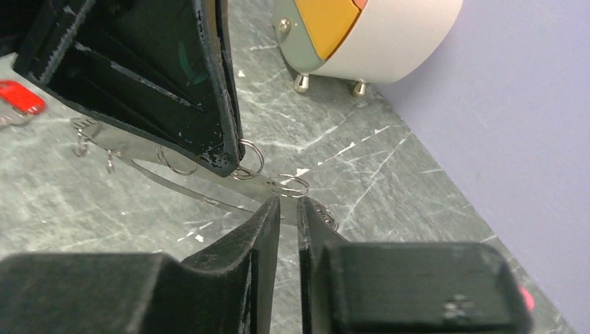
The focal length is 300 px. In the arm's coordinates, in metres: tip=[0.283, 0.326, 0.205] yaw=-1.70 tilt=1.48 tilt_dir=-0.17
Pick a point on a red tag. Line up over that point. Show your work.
Red tag: pixel (17, 95)
Going straight down, the gripper lands at: (212, 286)
Error right in the picture ~ -0.223 m
Error up in the picture ~ 0.157 m
Picture right, in the arm's axes = (cos(yaw), sin(yaw)) = (cos(-1.70), sin(-1.70)) = (-0.129, -0.992)
Picture up, in the arm's axes = (-sin(yaw), cos(yaw)) = (0.992, -0.129)
Move = error right * picture right + error up * picture up = -0.223 * (-0.129, -0.992) + 0.157 * (0.992, -0.129) = (0.185, 0.201) m
New position = tip + move = (0.283, 0.326) + (0.185, 0.201) = (0.468, 0.527) m
Distance to move = sqrt(0.185**2 + 0.201**2) = 0.273 m
Already lined up (within 0.02 m)? 0.273 >= 0.02, so no
